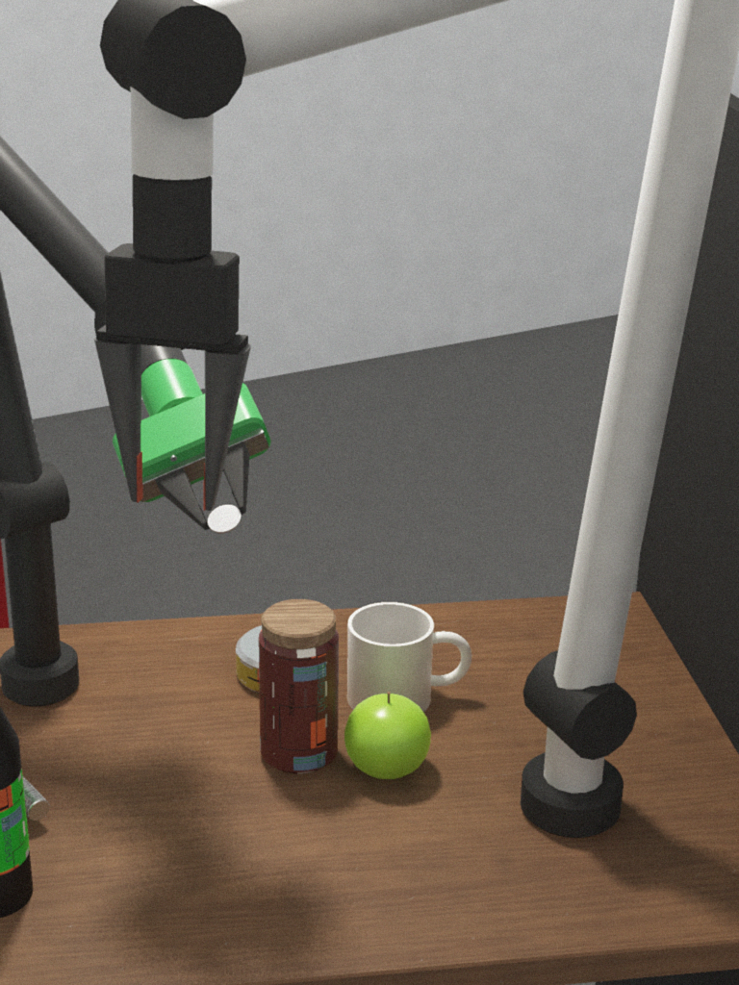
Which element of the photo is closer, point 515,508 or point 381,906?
point 381,906

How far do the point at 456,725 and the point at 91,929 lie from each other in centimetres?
40.1

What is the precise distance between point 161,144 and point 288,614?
52.1 centimetres

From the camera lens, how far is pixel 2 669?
1461mm

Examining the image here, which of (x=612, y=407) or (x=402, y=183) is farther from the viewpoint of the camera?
(x=402, y=183)

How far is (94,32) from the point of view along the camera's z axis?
3.72 metres

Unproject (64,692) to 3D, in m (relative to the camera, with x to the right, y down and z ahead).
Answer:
(-0.282, 0.185, 1.467)

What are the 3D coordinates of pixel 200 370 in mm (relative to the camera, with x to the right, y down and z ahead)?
(-450, -324, 4216)

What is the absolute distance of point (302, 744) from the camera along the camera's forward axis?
1.36 metres

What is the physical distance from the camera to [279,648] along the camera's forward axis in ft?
4.34

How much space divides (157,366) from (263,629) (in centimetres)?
24.5

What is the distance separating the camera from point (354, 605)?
3.21 metres

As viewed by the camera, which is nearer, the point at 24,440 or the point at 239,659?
the point at 24,440

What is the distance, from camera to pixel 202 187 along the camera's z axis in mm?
945

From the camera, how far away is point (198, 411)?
1.20 meters

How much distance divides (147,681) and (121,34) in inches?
29.26

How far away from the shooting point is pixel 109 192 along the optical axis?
389.6cm
